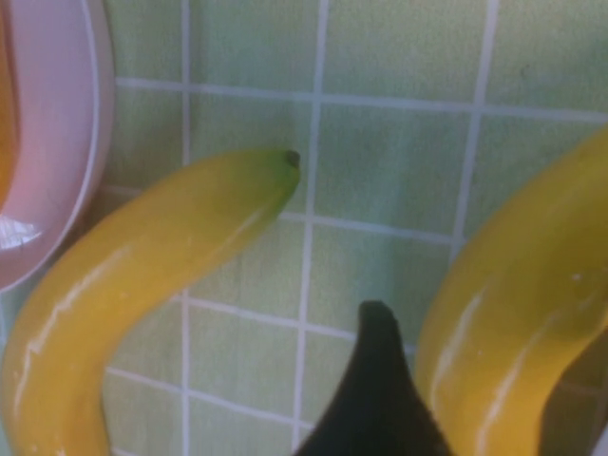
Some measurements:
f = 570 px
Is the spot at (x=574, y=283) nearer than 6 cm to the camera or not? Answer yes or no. No.
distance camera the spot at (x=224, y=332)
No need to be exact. 22 cm.
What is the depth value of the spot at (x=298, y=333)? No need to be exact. 21 cm.
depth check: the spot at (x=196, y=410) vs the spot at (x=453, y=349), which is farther The spot at (x=196, y=410).
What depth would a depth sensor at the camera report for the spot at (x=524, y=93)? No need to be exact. 16 cm.
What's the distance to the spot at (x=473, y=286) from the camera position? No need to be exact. 15 cm.
